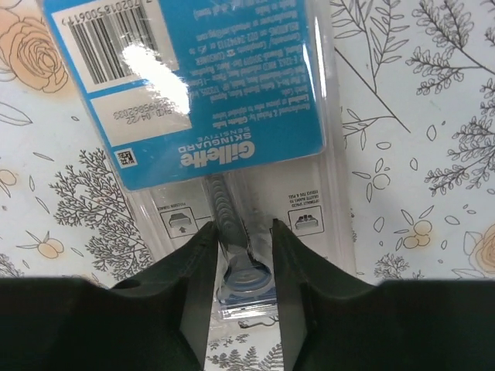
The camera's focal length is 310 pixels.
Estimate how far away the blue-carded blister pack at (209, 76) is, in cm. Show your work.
Physical size ~ 8.4 cm
Edge pixels: (83, 97), (310, 60)
Size in pixels = sqrt((310 - 83)**2 + (97 - 60)**2) = 230 px
Depth = focal length * physical size / size in pixels = 310 * 8.4 / 230 = 11.3 cm
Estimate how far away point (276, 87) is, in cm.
10.9
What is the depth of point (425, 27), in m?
0.113
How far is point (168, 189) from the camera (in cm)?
14.2
